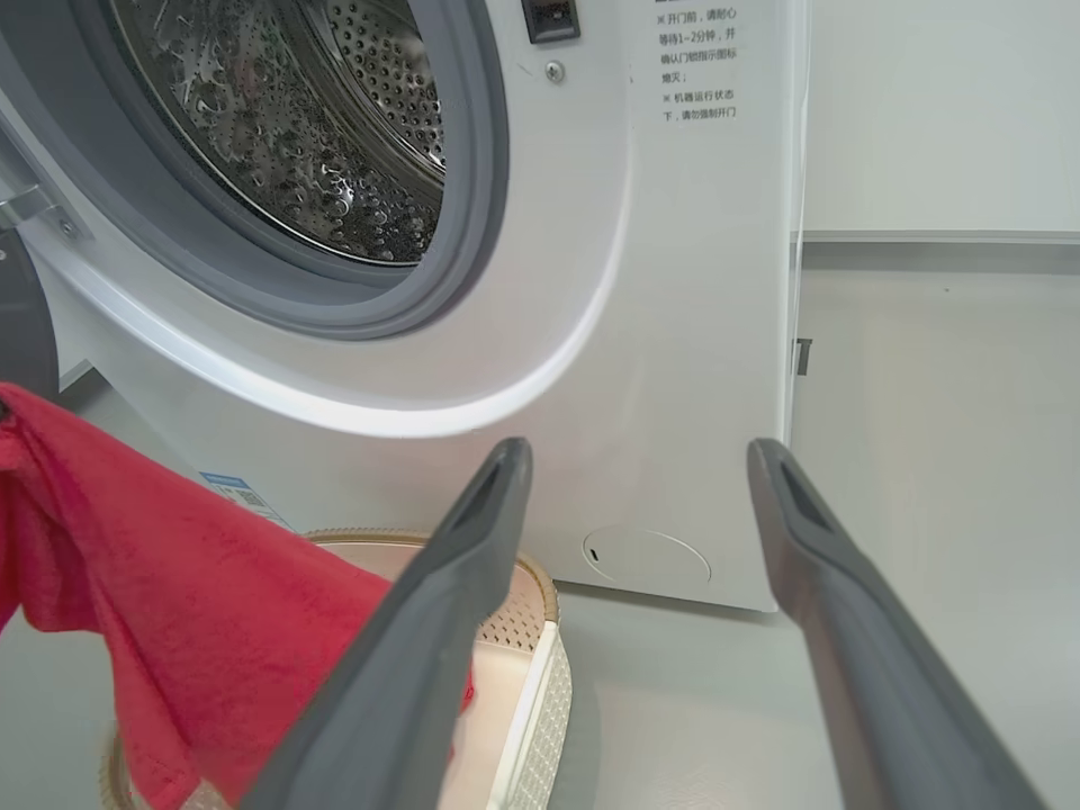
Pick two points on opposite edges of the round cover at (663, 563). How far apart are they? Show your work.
Physical span ~ 10.5 cm
Opposite edges: (585, 553), (710, 570)
Span in the image = sqrt((710 - 585)**2 + (570 - 553)**2) = 126 px
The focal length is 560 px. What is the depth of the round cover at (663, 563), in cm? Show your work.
Depth = focal length * physical span / span in the image = 560 * 10.5 / 126 = 46.7 cm
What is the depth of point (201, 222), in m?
0.386
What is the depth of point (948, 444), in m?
0.612
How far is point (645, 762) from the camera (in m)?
0.431
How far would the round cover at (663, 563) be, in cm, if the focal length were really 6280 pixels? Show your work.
Depth = focal length * physical span / span in the image = 6280 * 10.5 / 126 = 523.3 cm
